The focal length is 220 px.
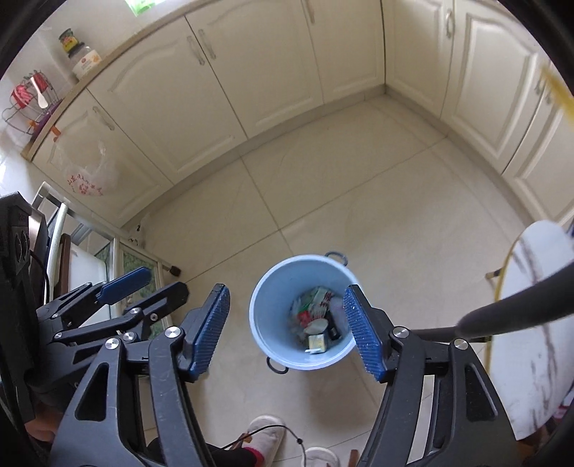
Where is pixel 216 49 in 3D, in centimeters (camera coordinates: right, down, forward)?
(-24.1, -63.9, 56.3)

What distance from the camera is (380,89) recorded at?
39.71 inches

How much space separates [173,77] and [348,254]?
89.4 cm

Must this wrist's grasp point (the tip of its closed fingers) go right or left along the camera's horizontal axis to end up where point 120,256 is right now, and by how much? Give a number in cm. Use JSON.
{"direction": "left", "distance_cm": 52.5}

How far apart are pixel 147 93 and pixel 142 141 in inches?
8.24

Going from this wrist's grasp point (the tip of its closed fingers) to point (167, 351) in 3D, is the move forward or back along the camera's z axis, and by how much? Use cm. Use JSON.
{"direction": "back", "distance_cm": 6.7}

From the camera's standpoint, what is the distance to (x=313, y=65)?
76.4 centimetres

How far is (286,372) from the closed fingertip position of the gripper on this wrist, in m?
0.637

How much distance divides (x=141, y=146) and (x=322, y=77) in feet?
2.800

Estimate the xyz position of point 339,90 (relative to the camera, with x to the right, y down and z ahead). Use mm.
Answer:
(276, -703, 931)

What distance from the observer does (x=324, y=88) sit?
89.4cm

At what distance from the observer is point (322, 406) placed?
531mm

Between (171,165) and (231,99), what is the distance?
39.5cm

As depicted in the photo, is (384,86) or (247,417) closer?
(247,417)

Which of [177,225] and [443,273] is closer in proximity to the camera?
[443,273]

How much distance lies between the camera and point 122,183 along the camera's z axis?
793 mm

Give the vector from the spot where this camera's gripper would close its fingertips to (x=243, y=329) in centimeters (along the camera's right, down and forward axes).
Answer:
(-14.4, 30.6, 56.9)

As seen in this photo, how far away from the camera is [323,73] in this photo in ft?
2.689

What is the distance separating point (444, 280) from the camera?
0.592m

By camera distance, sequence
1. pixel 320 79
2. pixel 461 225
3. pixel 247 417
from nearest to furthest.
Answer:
pixel 247 417 → pixel 461 225 → pixel 320 79

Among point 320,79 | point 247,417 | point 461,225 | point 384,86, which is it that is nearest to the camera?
point 247,417

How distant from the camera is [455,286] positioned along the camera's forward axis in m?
0.568

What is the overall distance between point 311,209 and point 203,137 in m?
0.556

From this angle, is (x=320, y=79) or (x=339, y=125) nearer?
(x=320, y=79)

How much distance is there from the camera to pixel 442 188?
2.403 feet

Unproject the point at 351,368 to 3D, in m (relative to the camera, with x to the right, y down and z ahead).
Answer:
(0.208, 0.428, 0.568)

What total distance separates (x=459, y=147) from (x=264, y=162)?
0.985 meters
